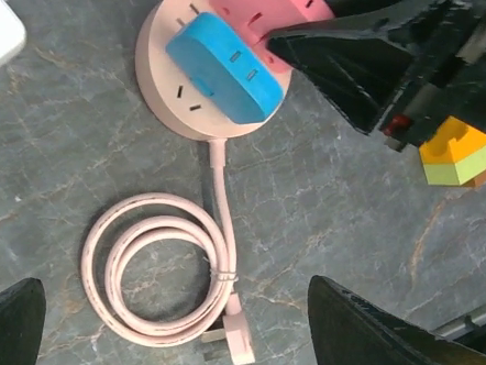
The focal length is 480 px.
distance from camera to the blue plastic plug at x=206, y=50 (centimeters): 23.7
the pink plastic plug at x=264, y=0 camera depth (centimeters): 25.8
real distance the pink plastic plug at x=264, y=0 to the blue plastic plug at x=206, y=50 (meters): 0.052
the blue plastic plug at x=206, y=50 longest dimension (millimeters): 62
